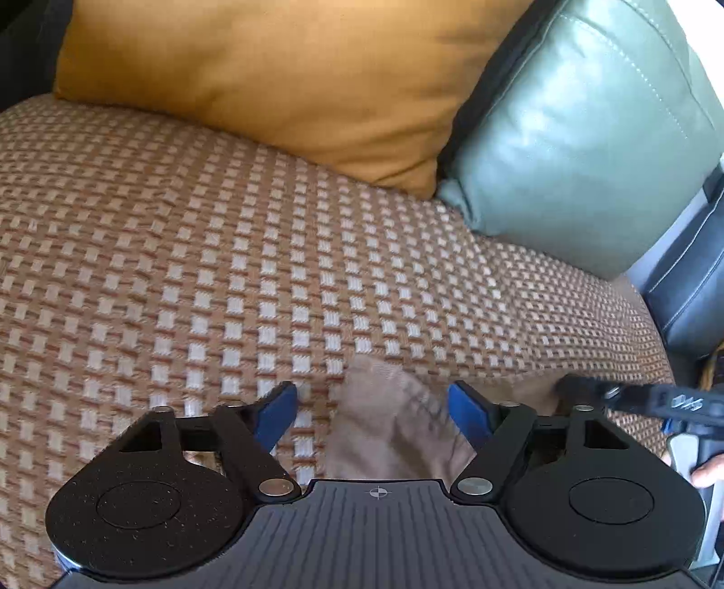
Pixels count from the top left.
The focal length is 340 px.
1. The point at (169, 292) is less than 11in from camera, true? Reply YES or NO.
YES
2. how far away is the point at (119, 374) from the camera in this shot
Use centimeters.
12.2cm
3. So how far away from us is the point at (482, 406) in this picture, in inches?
4.1in
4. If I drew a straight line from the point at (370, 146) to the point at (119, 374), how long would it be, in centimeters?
23.7cm
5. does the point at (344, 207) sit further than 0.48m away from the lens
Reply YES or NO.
NO
